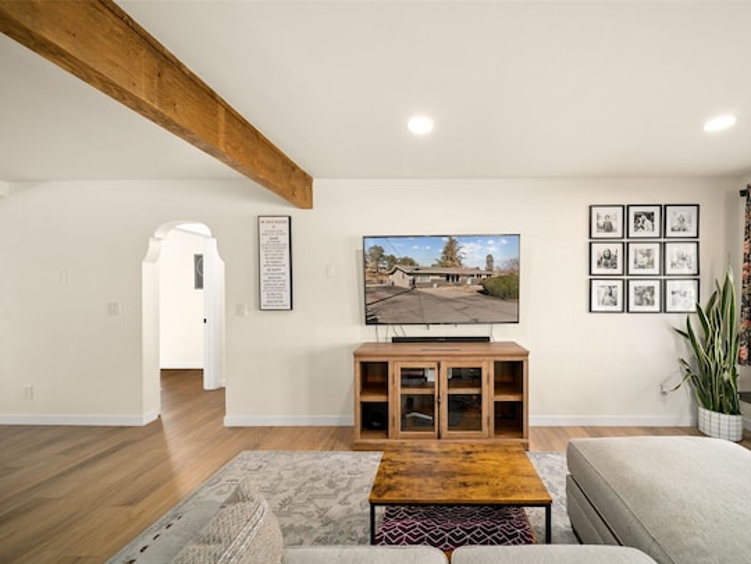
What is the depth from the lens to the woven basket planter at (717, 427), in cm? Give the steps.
Edges: (697, 421), (743, 429)
Real size across the line of sight ≈ 40.2 cm
Size in the image = √((743 - 697)² + (429 - 421)²) = 47 px
Focal length ≈ 360 px
Distance from the camera = focal length · real size / size in the image = 360 · 40.2 / 47 = 307.9 cm
